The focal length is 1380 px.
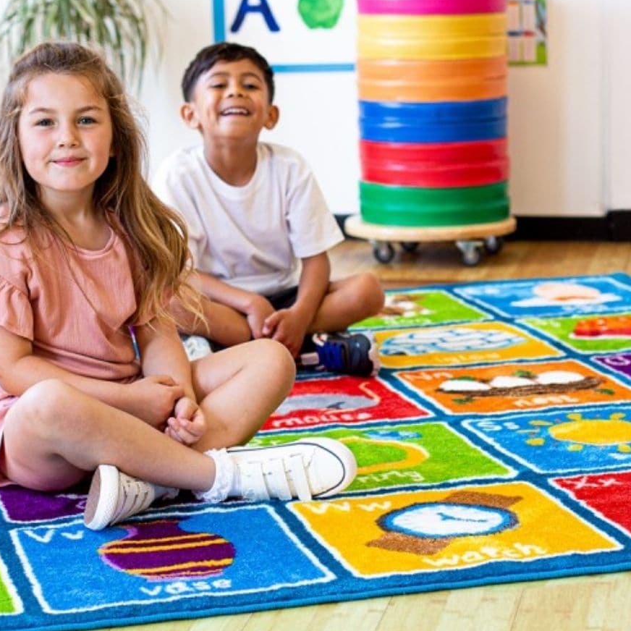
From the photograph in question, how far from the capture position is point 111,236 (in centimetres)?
180

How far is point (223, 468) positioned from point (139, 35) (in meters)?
2.13

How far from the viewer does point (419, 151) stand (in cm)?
328

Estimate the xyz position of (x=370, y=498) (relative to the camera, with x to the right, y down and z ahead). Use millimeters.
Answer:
(68, 224, 1690)

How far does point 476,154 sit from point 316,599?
2.05 metres

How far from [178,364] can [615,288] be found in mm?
1441

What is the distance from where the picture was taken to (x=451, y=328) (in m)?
2.66

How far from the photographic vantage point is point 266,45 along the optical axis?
3.71 meters

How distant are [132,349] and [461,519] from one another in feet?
1.65

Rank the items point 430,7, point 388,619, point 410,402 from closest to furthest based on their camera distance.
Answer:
point 388,619 → point 410,402 → point 430,7

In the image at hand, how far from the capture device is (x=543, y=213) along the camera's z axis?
3699 millimetres

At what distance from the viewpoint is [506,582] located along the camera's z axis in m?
1.45

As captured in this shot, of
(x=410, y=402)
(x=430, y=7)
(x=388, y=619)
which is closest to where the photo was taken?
(x=388, y=619)

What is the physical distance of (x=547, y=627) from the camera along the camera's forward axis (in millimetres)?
1342

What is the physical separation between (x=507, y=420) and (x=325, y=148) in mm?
1857

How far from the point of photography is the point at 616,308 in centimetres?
279

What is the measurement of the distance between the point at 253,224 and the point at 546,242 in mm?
1485

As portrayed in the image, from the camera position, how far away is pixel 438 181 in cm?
330

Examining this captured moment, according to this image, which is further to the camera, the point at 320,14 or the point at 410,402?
the point at 320,14

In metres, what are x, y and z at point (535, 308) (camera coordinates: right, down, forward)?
(0.45, -0.01, 2.82)

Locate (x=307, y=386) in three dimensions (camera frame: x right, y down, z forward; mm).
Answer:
(-13, 116, 2282)

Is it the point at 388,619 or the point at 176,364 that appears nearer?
the point at 388,619

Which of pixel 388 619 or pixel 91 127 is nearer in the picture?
pixel 388 619
